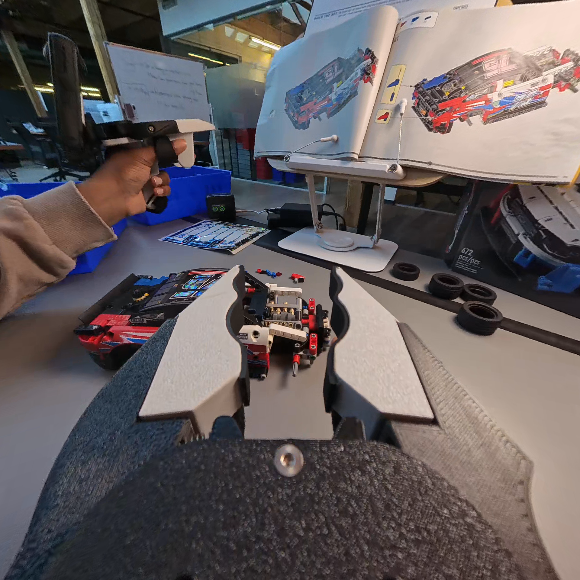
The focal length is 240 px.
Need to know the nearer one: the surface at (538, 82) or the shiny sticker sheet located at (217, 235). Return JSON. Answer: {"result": "surface at (538, 82)"}
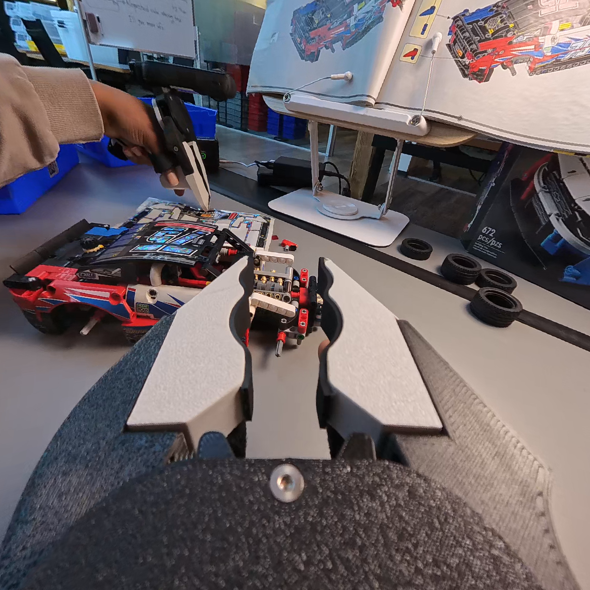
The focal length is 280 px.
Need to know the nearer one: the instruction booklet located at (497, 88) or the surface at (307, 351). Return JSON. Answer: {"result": "surface at (307, 351)"}
